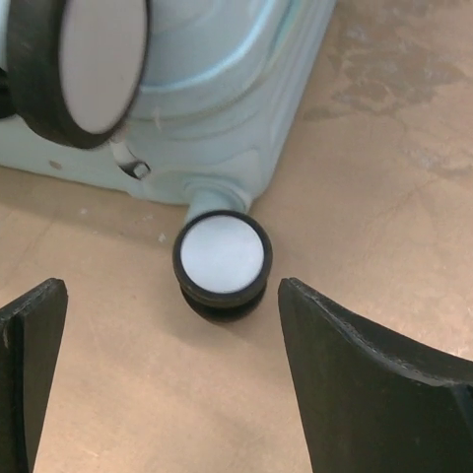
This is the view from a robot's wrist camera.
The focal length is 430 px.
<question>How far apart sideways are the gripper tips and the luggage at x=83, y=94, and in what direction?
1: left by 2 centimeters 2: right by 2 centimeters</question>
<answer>1</answer>
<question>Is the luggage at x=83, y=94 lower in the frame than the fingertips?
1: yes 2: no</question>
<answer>2</answer>
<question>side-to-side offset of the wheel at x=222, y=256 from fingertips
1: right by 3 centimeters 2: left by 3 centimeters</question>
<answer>1</answer>
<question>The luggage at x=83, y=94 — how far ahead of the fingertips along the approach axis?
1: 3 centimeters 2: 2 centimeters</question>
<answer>2</answer>
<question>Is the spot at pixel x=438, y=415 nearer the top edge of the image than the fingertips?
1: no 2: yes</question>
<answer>1</answer>
